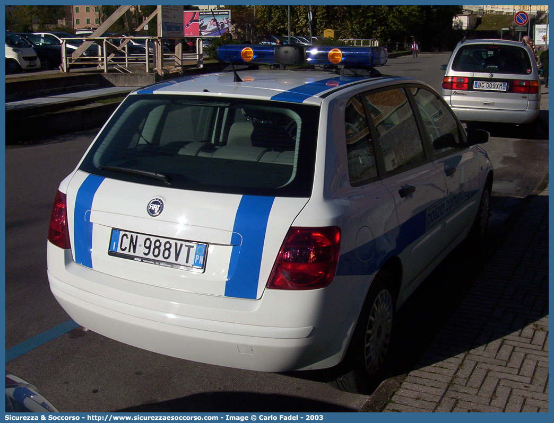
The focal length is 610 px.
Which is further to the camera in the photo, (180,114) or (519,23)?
(519,23)

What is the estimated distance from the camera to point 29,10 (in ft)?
181

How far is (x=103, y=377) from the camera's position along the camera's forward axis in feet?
11.4

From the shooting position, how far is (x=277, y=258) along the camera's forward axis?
2744 millimetres

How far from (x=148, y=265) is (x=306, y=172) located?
88 cm

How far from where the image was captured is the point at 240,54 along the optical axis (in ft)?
16.6

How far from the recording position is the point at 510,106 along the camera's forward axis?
1180 cm

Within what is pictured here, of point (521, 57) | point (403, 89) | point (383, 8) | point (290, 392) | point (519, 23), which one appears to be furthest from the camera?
point (383, 8)

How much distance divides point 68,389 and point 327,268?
1.65m

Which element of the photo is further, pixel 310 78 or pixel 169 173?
pixel 310 78

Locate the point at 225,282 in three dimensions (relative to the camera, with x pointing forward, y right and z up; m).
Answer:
(2.79, -0.24, -0.33)

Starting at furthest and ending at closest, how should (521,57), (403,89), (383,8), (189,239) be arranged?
(383,8) → (521,57) → (403,89) → (189,239)

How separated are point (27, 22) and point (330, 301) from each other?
6054 cm

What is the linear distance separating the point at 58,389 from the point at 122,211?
3.68 ft

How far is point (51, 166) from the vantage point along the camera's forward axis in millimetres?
9531

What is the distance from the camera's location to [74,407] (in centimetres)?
317

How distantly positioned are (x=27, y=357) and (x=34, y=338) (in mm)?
256

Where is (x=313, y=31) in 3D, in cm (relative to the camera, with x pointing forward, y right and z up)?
(6188, 370, 1841)

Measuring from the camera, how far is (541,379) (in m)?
3.47

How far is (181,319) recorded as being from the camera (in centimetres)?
284

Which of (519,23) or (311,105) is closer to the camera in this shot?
(311,105)

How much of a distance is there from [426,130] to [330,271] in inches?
71.0

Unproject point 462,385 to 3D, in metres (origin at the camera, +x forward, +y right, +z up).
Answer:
(3.39, 1.04, -0.97)
